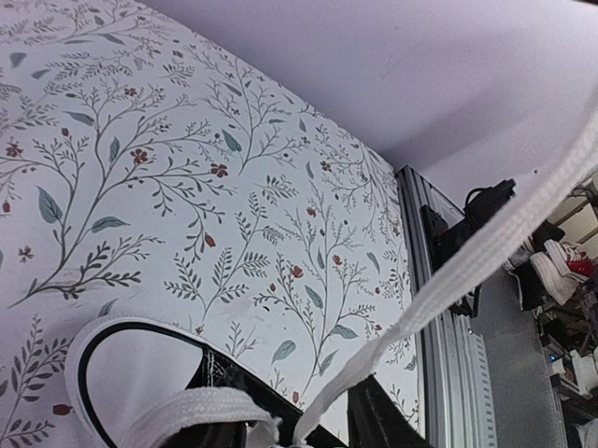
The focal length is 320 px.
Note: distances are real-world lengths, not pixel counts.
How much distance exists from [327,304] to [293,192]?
12.3cm

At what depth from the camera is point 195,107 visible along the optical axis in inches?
12.56

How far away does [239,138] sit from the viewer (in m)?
0.331

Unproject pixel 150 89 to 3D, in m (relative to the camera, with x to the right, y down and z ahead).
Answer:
(-0.153, -0.137, 0.293)

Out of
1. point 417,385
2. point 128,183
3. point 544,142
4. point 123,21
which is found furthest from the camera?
point 544,142

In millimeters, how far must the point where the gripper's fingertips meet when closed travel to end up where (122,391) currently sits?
82

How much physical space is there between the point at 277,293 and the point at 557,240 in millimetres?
740

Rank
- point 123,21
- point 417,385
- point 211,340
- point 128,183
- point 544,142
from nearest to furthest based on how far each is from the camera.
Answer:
point 211,340 < point 128,183 < point 417,385 < point 123,21 < point 544,142

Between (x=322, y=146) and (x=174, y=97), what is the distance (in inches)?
8.33

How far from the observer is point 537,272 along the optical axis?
570 millimetres

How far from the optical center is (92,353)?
11.2 cm

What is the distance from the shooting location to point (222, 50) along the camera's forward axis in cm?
44.0

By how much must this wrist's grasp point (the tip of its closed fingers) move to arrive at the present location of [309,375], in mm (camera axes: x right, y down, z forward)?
(10, 63, 122)

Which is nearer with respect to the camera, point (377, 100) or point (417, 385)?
point (417, 385)

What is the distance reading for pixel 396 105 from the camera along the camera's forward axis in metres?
0.521

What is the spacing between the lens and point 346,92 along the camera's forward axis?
0.512 m

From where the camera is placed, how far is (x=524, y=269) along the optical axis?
2.030ft

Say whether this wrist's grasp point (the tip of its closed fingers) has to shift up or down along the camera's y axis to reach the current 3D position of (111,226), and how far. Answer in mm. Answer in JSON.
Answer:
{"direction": "up", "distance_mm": 47}

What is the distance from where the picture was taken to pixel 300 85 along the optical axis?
504 mm

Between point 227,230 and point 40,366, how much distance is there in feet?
0.558

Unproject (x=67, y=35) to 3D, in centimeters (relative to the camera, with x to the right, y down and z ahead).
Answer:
(-26.5, -21.4, 26.1)

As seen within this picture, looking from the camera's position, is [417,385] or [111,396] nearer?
[111,396]

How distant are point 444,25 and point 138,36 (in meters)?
0.459

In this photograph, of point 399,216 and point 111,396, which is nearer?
point 111,396

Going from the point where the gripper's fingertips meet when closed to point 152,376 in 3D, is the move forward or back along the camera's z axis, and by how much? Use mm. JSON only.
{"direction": "forward", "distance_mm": 30}

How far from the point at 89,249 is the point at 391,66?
1.643 ft

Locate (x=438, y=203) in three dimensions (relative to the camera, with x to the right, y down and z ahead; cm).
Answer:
(28.2, -3.1, 58.7)
